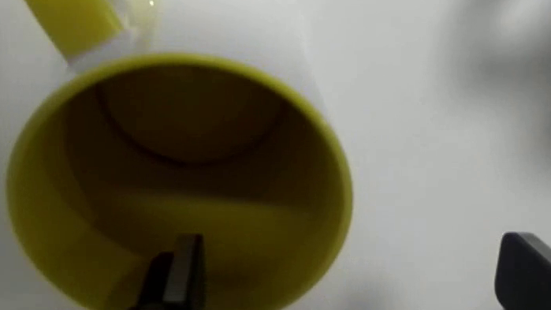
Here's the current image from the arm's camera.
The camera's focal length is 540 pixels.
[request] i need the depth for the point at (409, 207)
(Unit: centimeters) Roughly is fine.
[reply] 26cm
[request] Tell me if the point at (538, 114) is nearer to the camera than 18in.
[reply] yes
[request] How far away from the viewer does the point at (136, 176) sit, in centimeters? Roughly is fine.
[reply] 20cm
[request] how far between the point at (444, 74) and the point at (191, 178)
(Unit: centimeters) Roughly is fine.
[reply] 11cm
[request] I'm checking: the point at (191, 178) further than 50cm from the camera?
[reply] no
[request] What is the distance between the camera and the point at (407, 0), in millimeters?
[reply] 205mm
